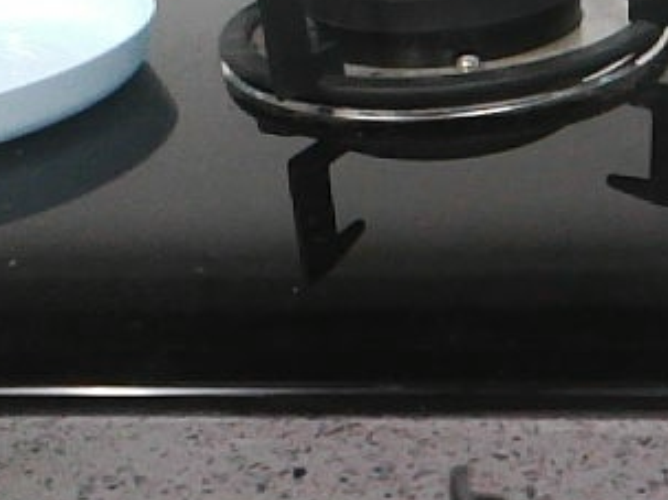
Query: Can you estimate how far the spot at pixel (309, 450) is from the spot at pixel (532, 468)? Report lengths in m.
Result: Around 0.047 meters.
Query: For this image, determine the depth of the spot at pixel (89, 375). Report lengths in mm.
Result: Approximately 253 millimeters.
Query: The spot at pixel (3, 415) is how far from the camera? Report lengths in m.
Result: It's 0.254 meters away.
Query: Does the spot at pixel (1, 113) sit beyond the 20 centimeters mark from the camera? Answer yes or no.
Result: Yes.
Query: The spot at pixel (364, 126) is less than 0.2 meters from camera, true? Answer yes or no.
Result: No.
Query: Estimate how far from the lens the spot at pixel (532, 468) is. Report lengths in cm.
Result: I'd estimate 20.9 centimeters.
